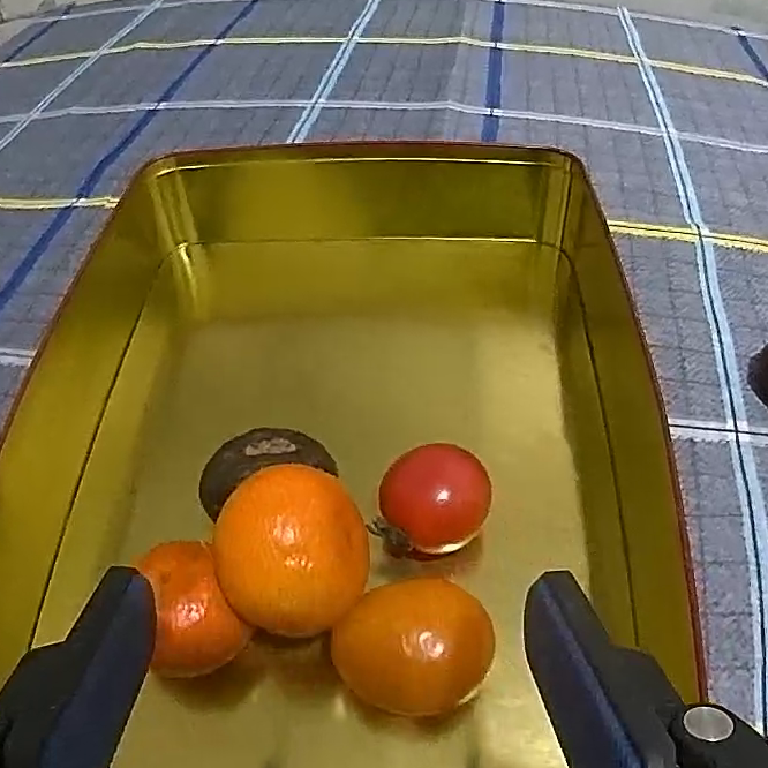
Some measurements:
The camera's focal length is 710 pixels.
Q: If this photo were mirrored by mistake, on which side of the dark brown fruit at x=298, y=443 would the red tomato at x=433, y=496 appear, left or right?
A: Left
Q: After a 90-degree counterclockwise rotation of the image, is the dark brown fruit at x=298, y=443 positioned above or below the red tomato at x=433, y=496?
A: Below
